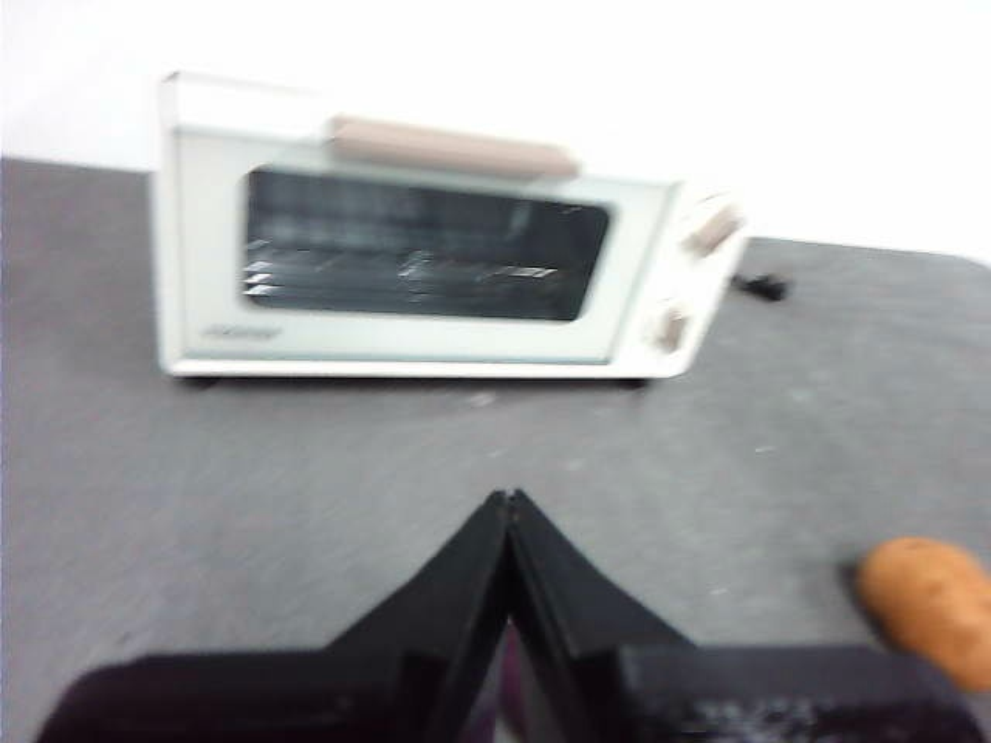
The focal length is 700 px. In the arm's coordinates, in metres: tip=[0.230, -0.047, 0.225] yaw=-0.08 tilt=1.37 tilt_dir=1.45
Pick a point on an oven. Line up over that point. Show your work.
Oven: at (432, 249)
Spot straight below the gripper: below the image
Gap right in the image ≈ -0.031 m
Gap up in the image ≈ 0.315 m
Image right, in the arm's axes = (cos(yaw), sin(yaw)) = (cos(-0.08), sin(-0.08)) = (0.997, -0.080)
Image up, in the arm's axes = (-sin(yaw), cos(yaw)) = (0.080, 0.997)
Move = gap right × image right + gap up × image up = -0.031 × (0.997, -0.080) + 0.315 × (0.080, 0.997) = (-0.006, 0.317) m
Goal = tip + move = (0.230, -0.047) + (-0.006, 0.317) = (0.224, 0.270) m
Distance to move = √((-0.006)² + 0.317²) = 0.317 m
Lined up before moving (within 0.02 m)? 0.317 ≥ 0.02, so no
